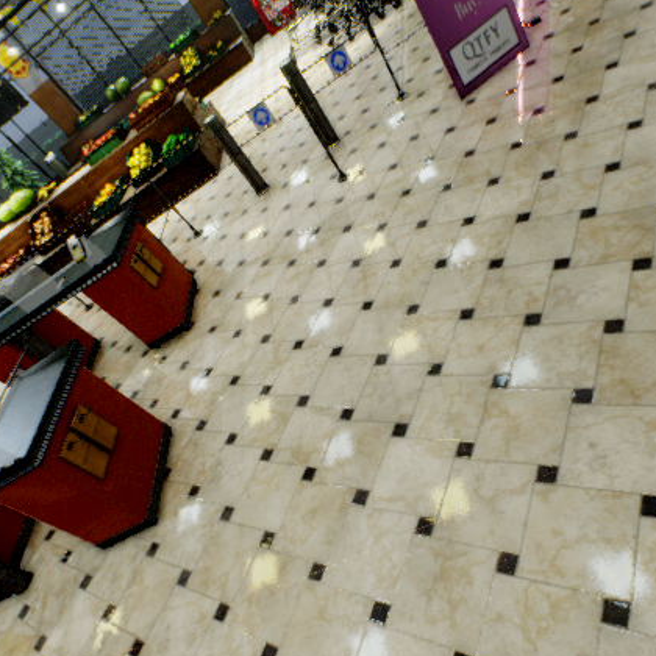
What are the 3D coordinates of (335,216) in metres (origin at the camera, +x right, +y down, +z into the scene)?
(0.09, -1.07, 5.12)

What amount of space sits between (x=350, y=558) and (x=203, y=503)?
51.6 inches

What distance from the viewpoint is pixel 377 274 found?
4.01m

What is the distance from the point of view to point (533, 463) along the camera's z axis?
2.21m

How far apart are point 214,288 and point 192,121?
173 inches

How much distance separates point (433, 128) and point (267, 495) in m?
3.98

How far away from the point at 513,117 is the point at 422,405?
298 centimetres

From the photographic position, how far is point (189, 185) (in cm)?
849

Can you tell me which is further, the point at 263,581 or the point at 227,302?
the point at 227,302

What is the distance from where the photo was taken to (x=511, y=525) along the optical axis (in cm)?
206

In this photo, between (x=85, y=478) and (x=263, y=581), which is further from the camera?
(x=85, y=478)

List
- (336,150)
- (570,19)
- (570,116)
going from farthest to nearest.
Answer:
(336,150) > (570,19) > (570,116)

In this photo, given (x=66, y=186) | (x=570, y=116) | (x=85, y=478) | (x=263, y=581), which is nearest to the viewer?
(x=263, y=581)

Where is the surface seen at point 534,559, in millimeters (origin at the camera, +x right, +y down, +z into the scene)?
(860, 965, 1911)

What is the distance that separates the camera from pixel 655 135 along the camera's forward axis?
3.29m

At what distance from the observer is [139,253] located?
5.05m

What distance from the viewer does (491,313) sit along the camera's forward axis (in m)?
3.02

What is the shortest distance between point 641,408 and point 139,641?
298 cm

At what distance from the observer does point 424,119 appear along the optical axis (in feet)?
18.0

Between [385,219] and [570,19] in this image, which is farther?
[570,19]

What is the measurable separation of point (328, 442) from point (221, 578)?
1.00 meters

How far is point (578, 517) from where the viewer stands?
75.9 inches

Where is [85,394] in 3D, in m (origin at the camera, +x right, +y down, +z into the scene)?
(-1.64, 0.48, 3.51)
